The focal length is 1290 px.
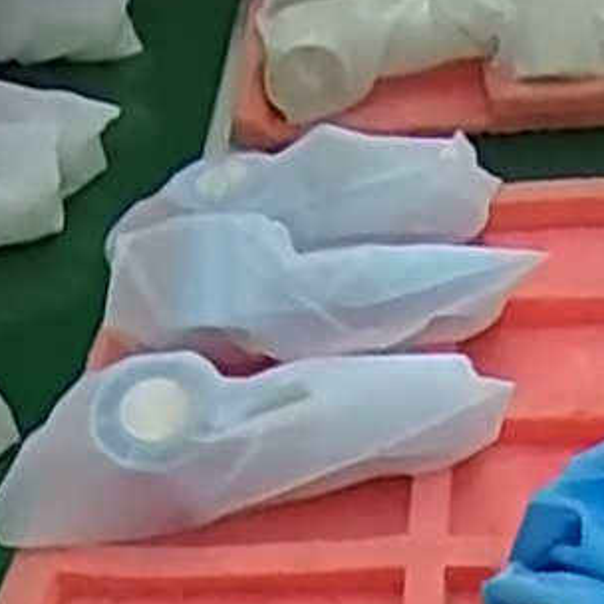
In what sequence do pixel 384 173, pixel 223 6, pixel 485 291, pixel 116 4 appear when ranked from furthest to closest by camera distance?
pixel 223 6, pixel 116 4, pixel 384 173, pixel 485 291

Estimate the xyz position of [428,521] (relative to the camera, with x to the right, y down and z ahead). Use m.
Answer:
(0.052, 0.090, 0.527)

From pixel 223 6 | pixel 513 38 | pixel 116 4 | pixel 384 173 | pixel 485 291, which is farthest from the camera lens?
pixel 223 6

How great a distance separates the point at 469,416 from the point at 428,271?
9.3cm

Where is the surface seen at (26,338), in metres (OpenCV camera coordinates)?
(-0.158, 0.021, 0.763)

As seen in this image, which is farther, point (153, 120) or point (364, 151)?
point (153, 120)

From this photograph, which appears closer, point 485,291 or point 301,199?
point 485,291

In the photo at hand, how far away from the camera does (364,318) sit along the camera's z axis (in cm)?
58.0

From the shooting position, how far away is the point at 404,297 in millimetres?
571

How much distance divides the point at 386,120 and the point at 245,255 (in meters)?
0.249

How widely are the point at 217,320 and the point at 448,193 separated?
0.137m

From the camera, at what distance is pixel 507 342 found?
0.615 m

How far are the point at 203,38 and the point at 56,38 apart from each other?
0.137 meters

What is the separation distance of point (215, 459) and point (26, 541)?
3.33 inches

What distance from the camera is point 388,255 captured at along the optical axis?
0.584m

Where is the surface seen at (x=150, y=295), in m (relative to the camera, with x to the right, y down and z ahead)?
(-0.069, -0.003, 0.594)

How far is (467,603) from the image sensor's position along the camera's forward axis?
498 mm

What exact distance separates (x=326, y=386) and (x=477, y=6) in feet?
1.066

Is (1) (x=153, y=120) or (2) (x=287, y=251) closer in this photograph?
(2) (x=287, y=251)

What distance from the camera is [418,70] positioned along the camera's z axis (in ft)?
2.689

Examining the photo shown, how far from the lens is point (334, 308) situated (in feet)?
1.896

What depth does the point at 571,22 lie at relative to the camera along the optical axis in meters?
0.747

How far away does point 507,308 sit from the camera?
2.015 ft
